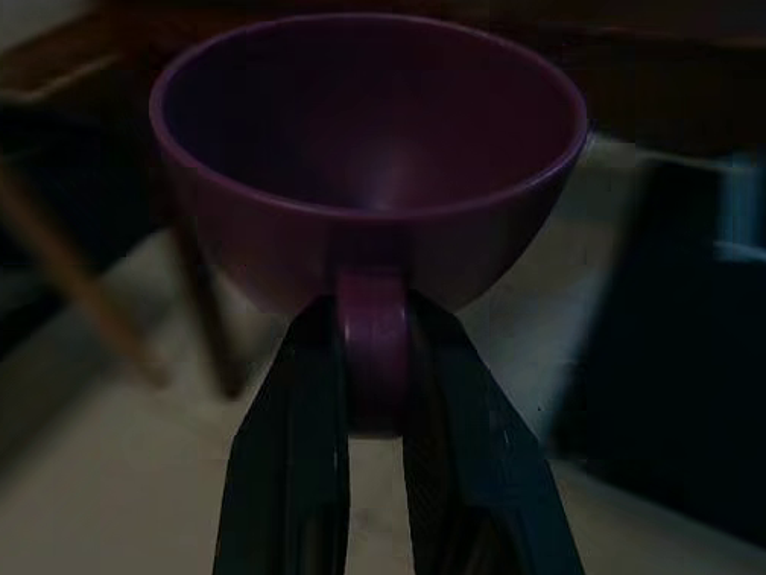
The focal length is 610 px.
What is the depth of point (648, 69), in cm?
36.9
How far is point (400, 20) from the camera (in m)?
0.155
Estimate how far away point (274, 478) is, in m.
0.067
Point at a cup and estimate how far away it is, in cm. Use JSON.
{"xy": [368, 157], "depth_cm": 17.7}
